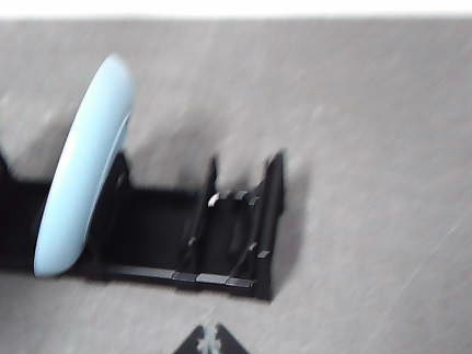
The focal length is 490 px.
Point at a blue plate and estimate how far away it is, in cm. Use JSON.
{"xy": [83, 162], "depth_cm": 35.3}
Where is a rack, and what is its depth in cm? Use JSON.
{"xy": [229, 239], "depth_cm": 49.6}
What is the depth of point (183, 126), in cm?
61.6
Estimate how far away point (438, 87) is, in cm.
59.2
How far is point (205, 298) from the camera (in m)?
0.472
